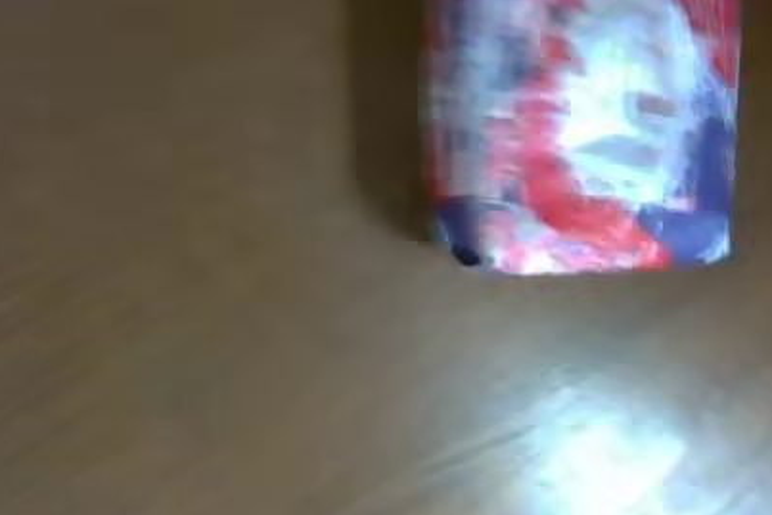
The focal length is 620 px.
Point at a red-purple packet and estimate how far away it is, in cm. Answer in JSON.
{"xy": [581, 131], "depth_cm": 23.6}
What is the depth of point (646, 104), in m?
0.24
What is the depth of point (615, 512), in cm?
33.9
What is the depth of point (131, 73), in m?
0.24
